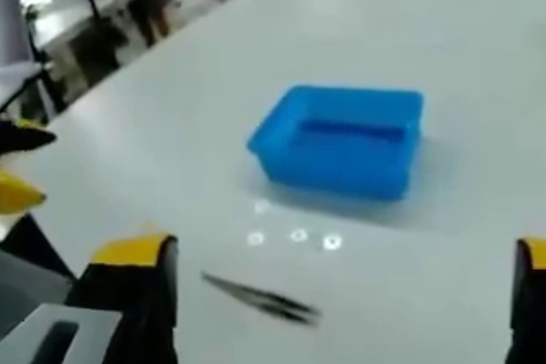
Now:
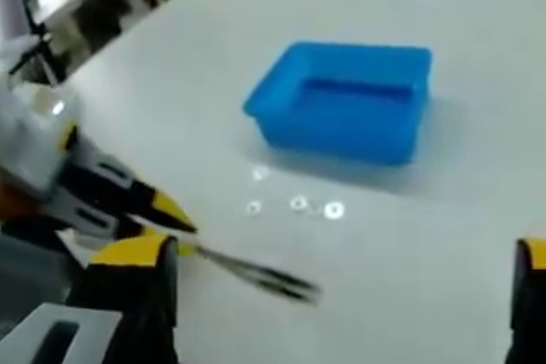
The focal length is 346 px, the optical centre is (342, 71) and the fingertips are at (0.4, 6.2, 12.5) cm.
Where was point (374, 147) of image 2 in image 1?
[368, 184]
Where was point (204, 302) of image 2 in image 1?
[207, 323]
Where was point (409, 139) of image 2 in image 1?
[402, 177]
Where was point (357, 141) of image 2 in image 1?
[354, 178]
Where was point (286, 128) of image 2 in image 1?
[286, 165]
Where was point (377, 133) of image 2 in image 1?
[371, 170]
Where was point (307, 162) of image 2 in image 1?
[306, 197]
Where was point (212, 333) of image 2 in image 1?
[215, 352]
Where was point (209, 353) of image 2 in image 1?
out of view
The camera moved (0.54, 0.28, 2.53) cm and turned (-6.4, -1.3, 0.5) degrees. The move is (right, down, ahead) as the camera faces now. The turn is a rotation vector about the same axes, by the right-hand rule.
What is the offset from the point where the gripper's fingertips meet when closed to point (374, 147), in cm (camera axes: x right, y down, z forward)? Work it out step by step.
Match in image 1: (368, 184)
Lens distortion: small
Without the rotation = (368, 184) rotated by (6.4, 1.3, -0.5) degrees = (376, 142)
Disparity in y = 142 - 147 = -5 px, too small to triangulate
Depth ≈ 30.4 cm
Right of the camera ≈ 2.9 cm
Down from the camera ≈ 6.8 cm
Offset = (right, down, depth) - fingertips = (2.9, 6.8, 30.4) - (0.4, 6.2, 12.5) = (2.5, 0.6, 17.9) cm
Between the fingers? no
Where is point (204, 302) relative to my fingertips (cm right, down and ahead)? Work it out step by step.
Match in image 1: (207, 323)
Lens distortion: too large to triangulate
Depth ≈ 22.1 cm
Right of the camera ≈ -11.3 cm
Down from the camera ≈ 19.0 cm
Offset = (right, down, depth) - fingertips = (-11.3, 19.0, 22.1) - (0.4, 6.2, 12.5) = (-11.7, 12.8, 9.6) cm
Between the fingers? no
